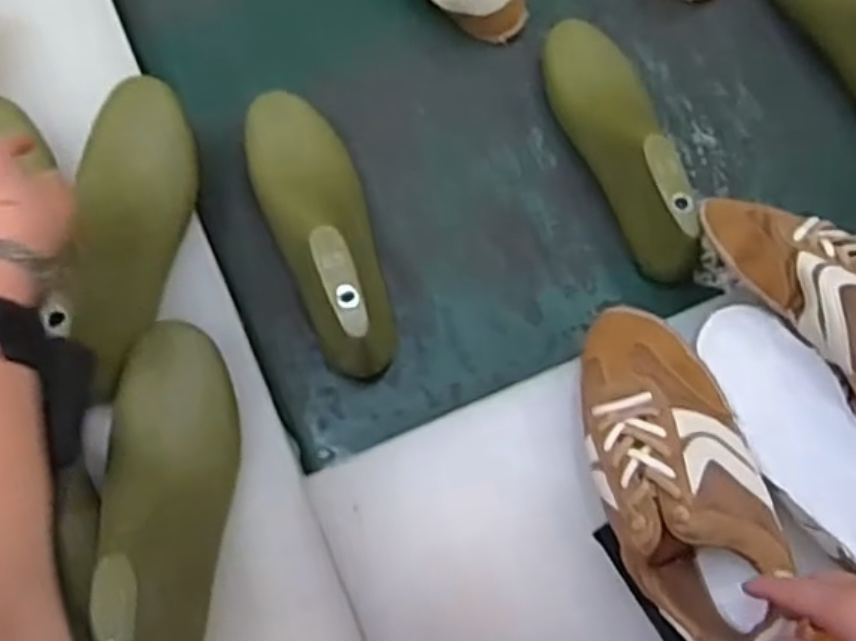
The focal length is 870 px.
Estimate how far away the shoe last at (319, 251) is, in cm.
68.0
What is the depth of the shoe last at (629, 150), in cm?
72.0
